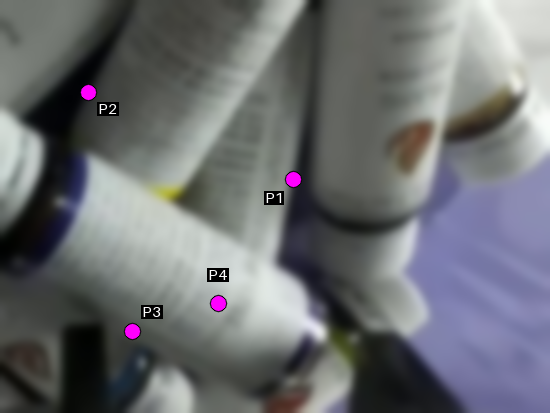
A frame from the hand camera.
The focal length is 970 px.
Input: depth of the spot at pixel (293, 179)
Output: ~7.4 inches
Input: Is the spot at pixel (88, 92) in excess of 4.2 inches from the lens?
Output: yes
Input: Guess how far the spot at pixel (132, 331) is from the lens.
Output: ~6.4 inches
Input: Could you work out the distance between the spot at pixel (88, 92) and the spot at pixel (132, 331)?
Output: ~1.6 inches
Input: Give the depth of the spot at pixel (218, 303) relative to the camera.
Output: ~6.4 inches
